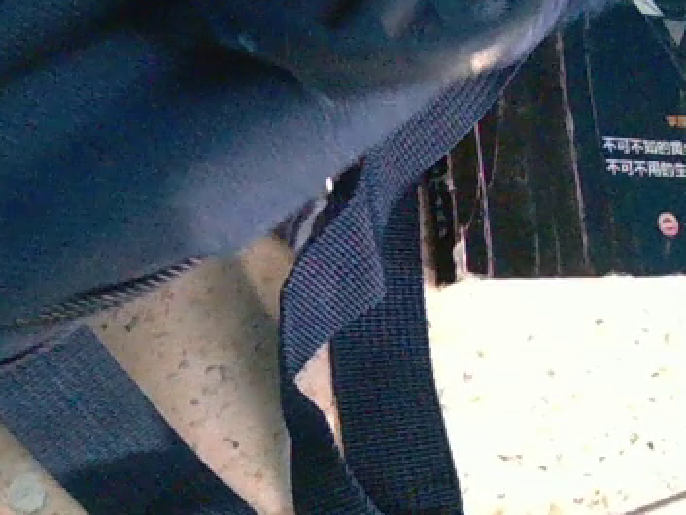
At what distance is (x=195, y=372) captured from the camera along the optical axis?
16.2 cm

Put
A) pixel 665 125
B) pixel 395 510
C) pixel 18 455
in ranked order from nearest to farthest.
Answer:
pixel 18 455
pixel 395 510
pixel 665 125

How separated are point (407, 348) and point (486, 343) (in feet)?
0.081

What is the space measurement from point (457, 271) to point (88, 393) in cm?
8.8

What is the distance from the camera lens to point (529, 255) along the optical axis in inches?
7.39

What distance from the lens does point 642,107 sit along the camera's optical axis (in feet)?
0.697

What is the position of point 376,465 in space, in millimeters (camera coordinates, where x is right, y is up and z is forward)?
(7, -47, 169)

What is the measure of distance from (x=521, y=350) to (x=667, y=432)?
0.048 metres

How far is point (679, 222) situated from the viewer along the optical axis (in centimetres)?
20.9

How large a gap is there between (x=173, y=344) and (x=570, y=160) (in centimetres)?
11.1

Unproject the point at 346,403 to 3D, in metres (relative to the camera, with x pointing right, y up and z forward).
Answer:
(0.001, -0.033, 0.171)

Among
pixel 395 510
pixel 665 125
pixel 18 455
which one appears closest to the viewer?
pixel 18 455

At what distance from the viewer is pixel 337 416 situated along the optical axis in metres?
0.171

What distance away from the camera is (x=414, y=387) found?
0.569 ft

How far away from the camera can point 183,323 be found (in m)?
0.163

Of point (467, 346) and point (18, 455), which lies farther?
point (467, 346)

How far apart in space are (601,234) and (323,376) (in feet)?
0.271

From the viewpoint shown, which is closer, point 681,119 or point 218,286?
point 218,286

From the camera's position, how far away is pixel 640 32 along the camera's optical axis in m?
0.218

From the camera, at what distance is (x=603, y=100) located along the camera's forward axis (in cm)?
20.8

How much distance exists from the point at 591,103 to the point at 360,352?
94 mm

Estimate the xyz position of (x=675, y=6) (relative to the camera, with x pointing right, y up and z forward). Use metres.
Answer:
(0.094, 0.071, 0.224)
